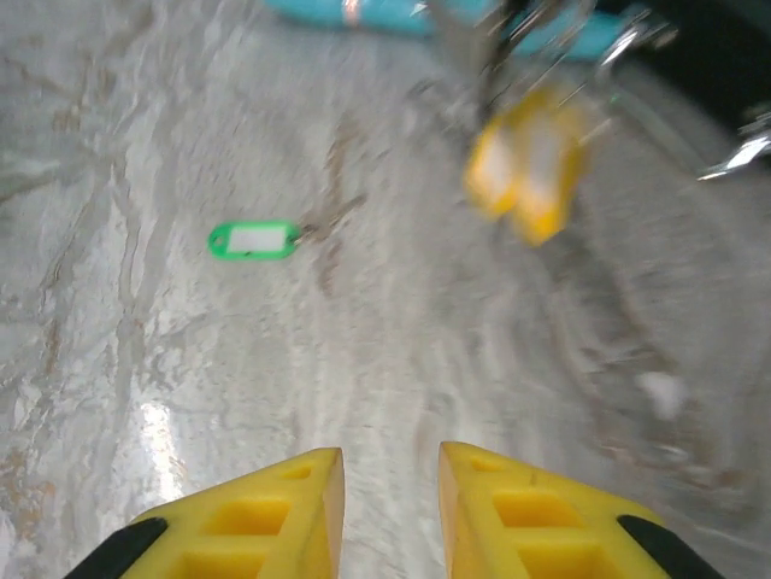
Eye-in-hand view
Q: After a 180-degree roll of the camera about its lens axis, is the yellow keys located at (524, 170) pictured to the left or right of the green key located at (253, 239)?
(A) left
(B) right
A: (A)
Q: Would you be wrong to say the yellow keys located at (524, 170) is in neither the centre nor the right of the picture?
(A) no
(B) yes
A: (B)
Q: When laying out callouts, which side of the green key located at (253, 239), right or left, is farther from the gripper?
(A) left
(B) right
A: (A)
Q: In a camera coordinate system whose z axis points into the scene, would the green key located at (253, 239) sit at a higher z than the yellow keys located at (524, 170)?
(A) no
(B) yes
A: (B)
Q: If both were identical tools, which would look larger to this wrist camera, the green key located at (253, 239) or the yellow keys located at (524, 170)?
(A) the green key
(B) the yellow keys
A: (B)
